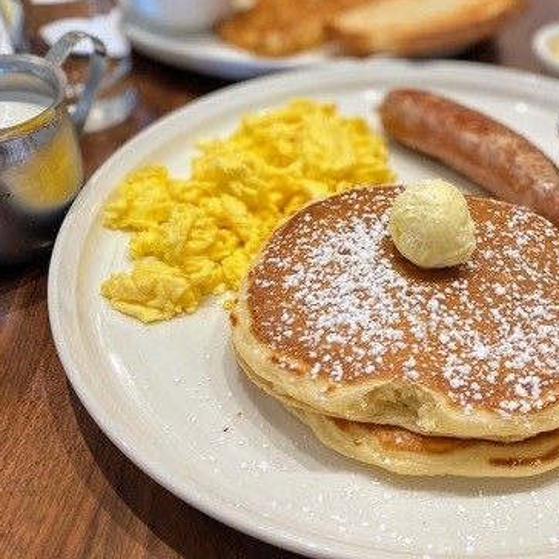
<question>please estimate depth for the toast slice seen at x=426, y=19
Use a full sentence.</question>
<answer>The camera is separated from the toast slice seen at x=426, y=19 by 58.8 centimetres.</answer>
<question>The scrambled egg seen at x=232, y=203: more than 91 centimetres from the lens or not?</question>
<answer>no</answer>
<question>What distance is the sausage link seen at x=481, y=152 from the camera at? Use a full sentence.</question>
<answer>Looking through the camera, the sausage link seen at x=481, y=152 is about 48.0 centimetres away.</answer>
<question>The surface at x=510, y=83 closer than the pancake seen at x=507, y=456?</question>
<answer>no</answer>
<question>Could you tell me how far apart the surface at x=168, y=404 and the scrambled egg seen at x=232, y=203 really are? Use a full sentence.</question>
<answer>The surface at x=168, y=404 and the scrambled egg seen at x=232, y=203 are 9.5 centimetres apart.</answer>
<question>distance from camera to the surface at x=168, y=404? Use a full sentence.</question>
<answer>The image puts the surface at x=168, y=404 at a depth of 39.7 centimetres.</answer>
